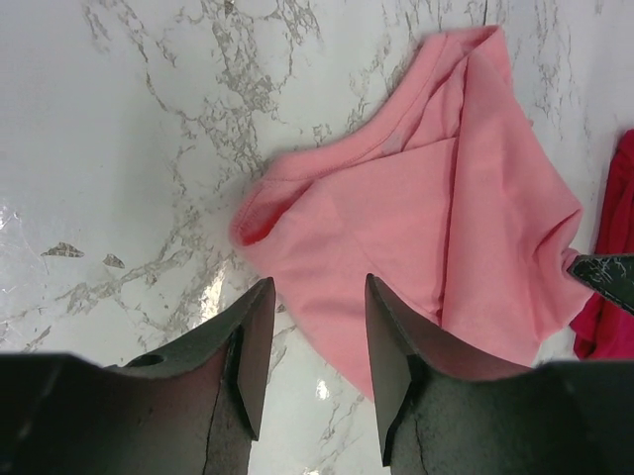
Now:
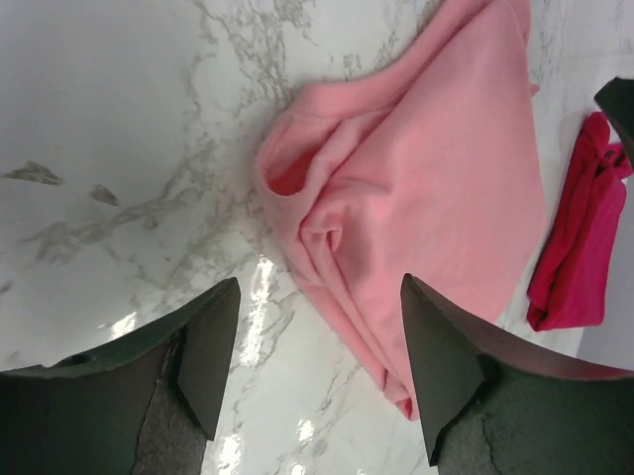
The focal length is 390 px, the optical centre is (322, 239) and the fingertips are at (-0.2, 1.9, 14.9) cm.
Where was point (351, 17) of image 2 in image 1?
[317, 94]
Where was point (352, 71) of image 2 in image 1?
[323, 138]
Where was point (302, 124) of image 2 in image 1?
[272, 188]
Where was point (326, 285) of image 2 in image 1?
[316, 320]
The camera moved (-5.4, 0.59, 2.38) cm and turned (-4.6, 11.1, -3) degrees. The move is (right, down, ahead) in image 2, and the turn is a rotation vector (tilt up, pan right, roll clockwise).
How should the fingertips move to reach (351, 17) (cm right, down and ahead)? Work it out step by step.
Match in image 1: (317, 94)
Lens distortion: small
With the camera's turn undone = (317, 94) rotated by (4.6, -11.1, 3) degrees = (248, 52)
Parallax in x = 248 - 351 = -103 px
Pixels from centre = 248 - 322 = -74 px
Depth = (focal length × move right - pixels from centre × move ahead) / parallax = (390 × (-5.4) - (-74) × 2.38) / (-103) = (-2106 - (-176.12)) / (-103) = -1929.88 / (-103) = 18.7 cm
Right of the camera ≈ 1.4 cm
Down from the camera ≈ -10.8 cm
From the fingertips = (right, down, depth) - fingertips = (1.4, -10.8, 18.7) - (-0.2, 1.9, 14.9) = (1.6, -12.7, 3.8) cm
Would closing now pinch that exact spot? no
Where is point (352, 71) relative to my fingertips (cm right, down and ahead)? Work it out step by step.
Match in image 1: (323, 138)
Lens distortion: small
With the camera's turn undone = (323, 138) rotated by (4.6, -11.1, 3) degrees = (252, 100)
Parallax in x = 252 - 352 = -100 px
Pixels from centre = 252 - 322 = -70 px
Depth = (focal length × move right - pixels from centre × move ahead) / parallax = (390 × (-5.4) - (-70) × 2.38) / (-100) = (-2106 - (-166.6)) / (-100) = -1939.4 / (-100) = 19.4 cm
Right of the camera = (x - centre x) × depth / focal length = (352 - 322) × 19.4 / 390 = 1.5 cm
Down from the camera = (y - centre y) × depth / focal length = (71 - 239) × 19.4 / 390 = -8.4 cm
From the fingertips = (right, down, depth) - fingertips = (1.5, -8.4, 19.4) - (-0.2, 1.9, 14.9) = (1.7, -10.3, 4.5) cm
Would closing now pinch that exact spot? no
